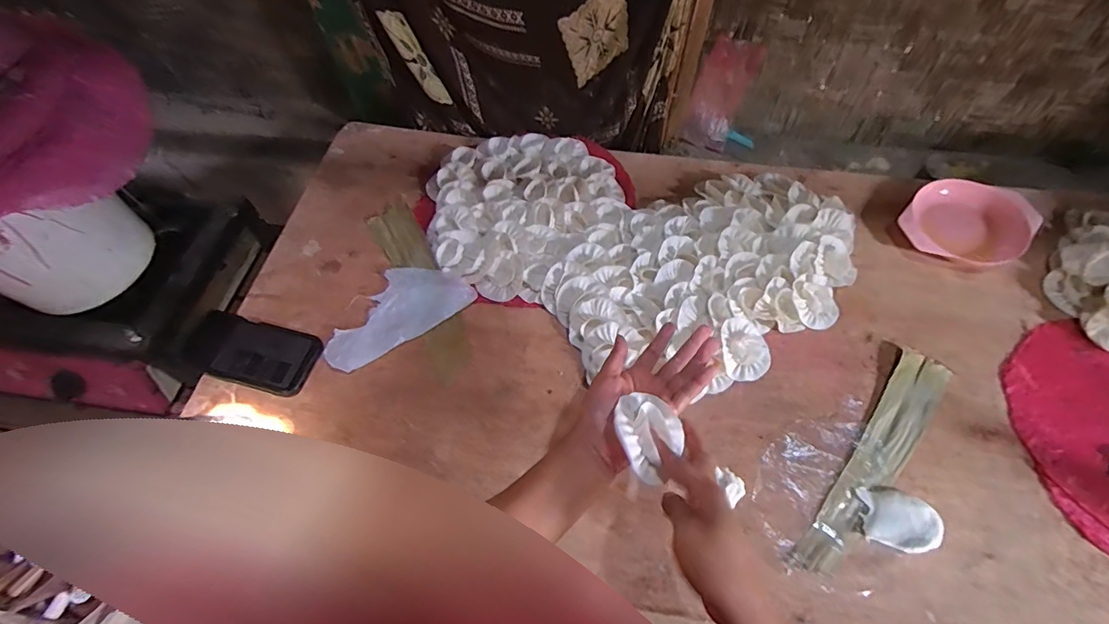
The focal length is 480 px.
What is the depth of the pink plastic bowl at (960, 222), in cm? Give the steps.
Edges: (906, 205), (1033, 239)
True size across the line of sight ≈ 18.7 cm
Size in the image = √((1033 − 906)² + (239 − 205)²) = 131 px
Distance from the camera = focal length × true size / size in the image = 480 × 18.7 / 131 = 68.5 cm
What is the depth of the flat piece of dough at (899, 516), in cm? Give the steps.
Edges: (855, 494), (944, 527)
True size across the line of sight ≈ 9.9 cm
Size in the image = √((944 − 855)² + (527 − 494)²) = 95 px
Distance from the camera = focal length × true size / size in the image = 480 × 9.9 / 95 = 50.0 cm
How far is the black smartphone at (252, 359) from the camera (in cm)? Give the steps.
Edges: (190, 335), (312, 369)
True size across the line of sight ≈ 15.8 cm
Size in the image = √((312 − 190)² + (369 − 335)²) = 127 px
Distance from the camera = focal length × true size / size in the image = 480 × 15.8 / 127 = 59.7 cm
